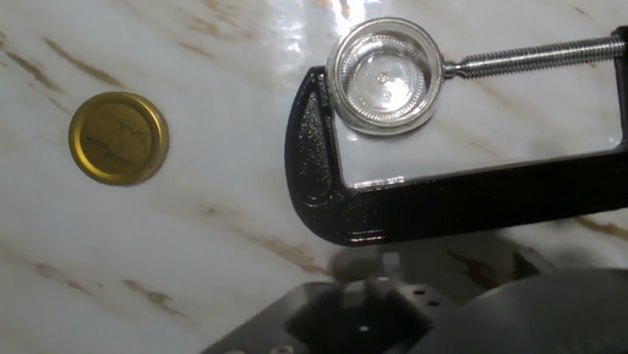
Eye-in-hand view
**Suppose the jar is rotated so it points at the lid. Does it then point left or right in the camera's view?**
left

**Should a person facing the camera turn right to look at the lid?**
yes

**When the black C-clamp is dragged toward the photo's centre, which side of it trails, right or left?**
right

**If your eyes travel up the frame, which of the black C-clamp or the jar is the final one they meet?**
the jar

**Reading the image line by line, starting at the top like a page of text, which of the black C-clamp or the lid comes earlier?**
the lid

